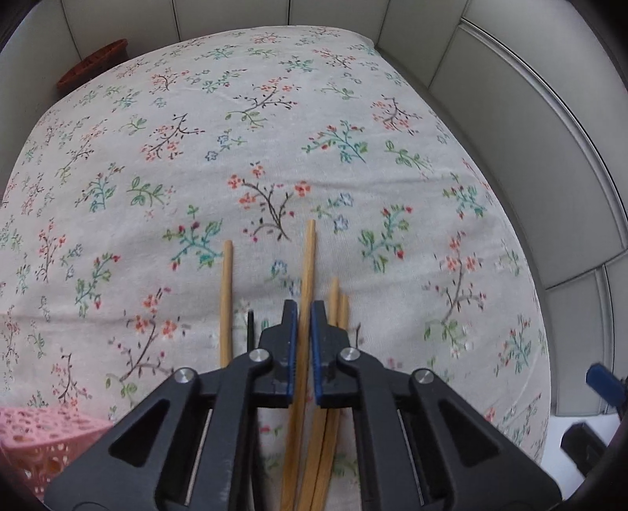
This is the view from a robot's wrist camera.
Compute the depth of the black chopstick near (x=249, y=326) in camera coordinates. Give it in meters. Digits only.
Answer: 0.119
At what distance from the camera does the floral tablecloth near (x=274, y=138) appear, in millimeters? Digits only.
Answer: 165
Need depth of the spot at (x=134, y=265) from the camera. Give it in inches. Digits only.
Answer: 4.9
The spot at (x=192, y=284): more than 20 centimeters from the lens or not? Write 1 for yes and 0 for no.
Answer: 0
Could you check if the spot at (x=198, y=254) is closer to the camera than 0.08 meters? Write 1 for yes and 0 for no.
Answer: 0
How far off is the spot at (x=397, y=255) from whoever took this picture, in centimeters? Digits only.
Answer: 13.9
